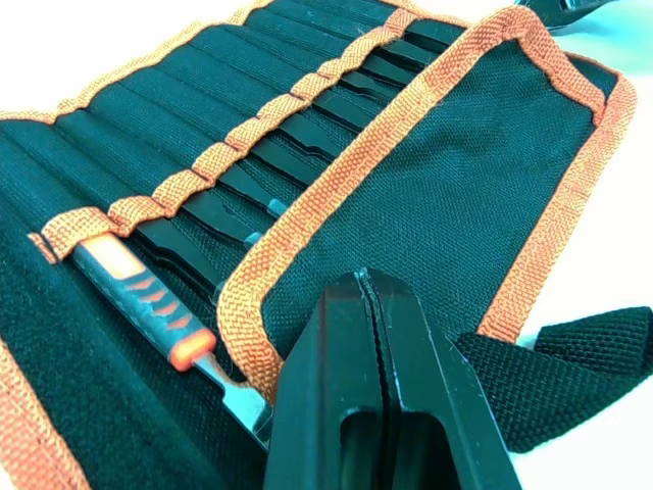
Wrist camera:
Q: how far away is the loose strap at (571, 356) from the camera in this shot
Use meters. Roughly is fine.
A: 0.09m
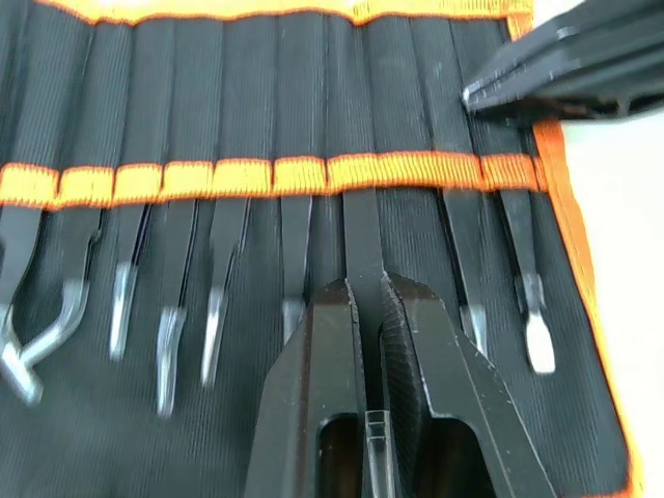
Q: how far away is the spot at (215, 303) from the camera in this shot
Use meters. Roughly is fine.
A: 0.11m
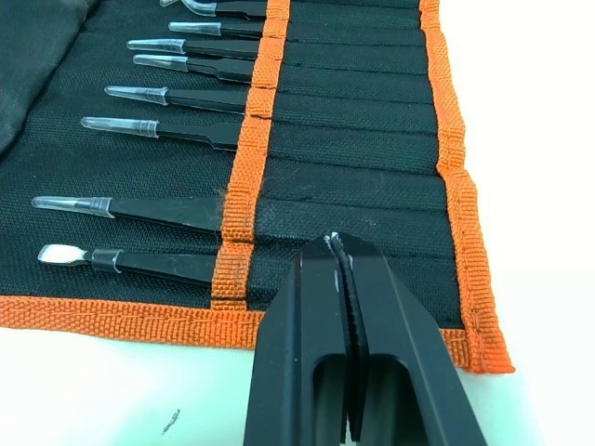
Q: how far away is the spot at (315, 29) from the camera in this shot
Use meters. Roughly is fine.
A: 0.15m
